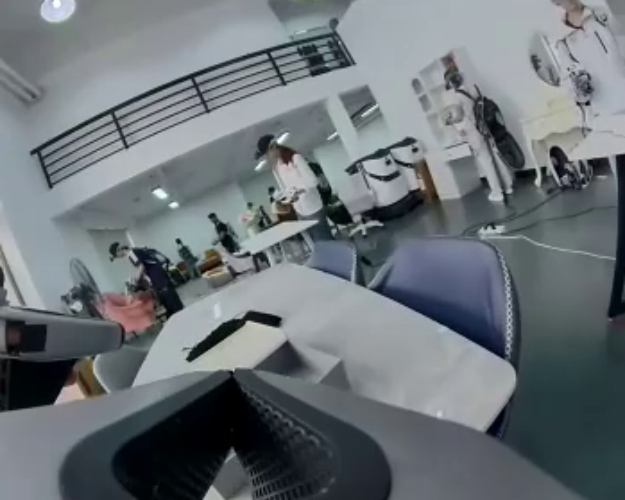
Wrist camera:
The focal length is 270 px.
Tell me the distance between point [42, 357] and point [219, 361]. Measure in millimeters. 381 millimeters.
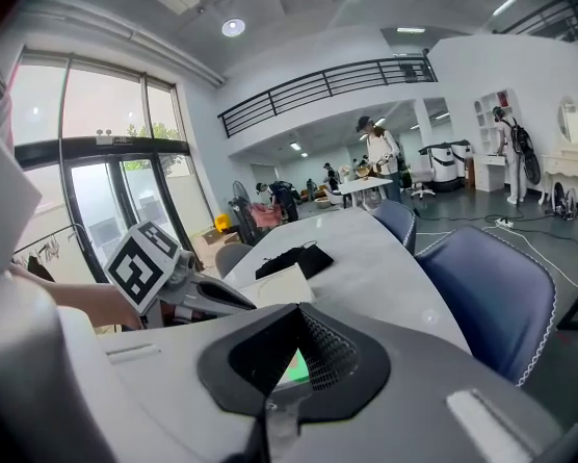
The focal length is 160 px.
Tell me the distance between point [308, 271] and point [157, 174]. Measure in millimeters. 3283 millimeters.
